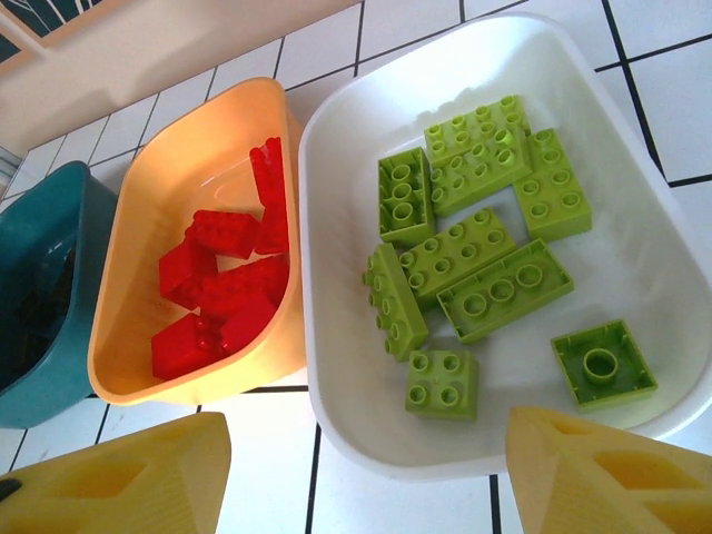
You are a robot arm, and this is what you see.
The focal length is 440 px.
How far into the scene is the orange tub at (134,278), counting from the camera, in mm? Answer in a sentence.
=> It's roughly 335 mm from the lens.
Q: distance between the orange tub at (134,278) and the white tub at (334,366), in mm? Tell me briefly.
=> Just about 203 mm.
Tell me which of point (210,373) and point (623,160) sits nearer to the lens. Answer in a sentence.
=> The nearer one is point (623,160).
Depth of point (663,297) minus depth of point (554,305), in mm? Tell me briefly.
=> Approximately -42 mm.
